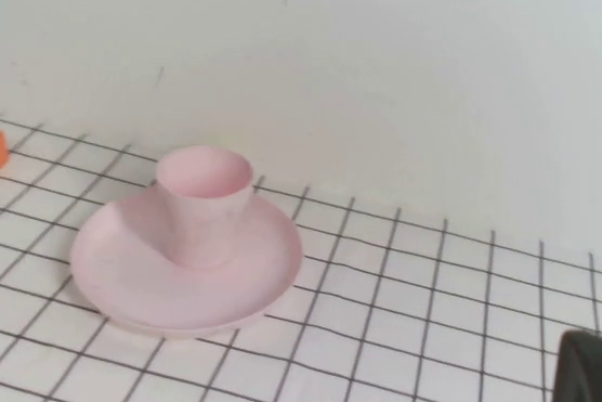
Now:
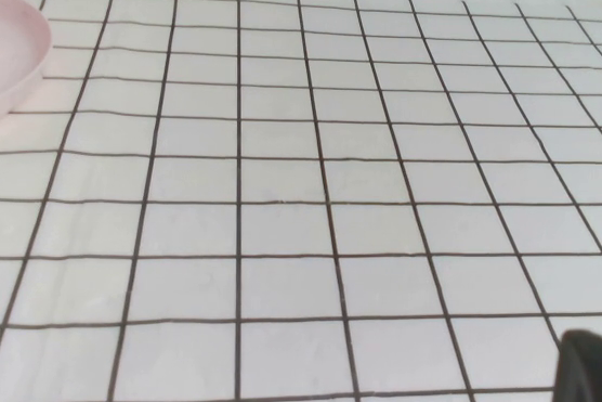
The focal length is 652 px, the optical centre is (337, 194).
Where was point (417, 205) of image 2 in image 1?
out of view
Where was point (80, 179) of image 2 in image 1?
[299, 390]
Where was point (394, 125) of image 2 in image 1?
hidden
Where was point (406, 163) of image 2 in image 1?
out of view
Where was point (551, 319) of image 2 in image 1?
out of view
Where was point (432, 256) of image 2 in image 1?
out of view
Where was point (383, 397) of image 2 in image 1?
out of view
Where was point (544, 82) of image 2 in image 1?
out of view
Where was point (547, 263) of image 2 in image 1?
out of view
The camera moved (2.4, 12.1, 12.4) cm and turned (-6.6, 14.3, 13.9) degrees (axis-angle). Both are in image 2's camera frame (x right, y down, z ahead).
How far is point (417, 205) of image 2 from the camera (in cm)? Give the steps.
In image 1: out of view, so can't triangulate
Estimated depth ≈ 40.6 cm
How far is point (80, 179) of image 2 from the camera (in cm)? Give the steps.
In image 1: (299, 390)
Lens distortion: small
Without the rotation = (299, 390) rotated by (6.6, -14.3, -13.9) degrees = (176, 340)
Parallax in y = 340 − 179 = 161 px
Pixels from centre = 340 − 194 = 146 px
Depth = (focal length × move down − pixels from centre × move ahead) / parallax = (652 × 12.1 − 146 × 12.4) / 161 = (7889.2 − 1810.4) / 161 = 6078.8 / 161 = 37.8 cm
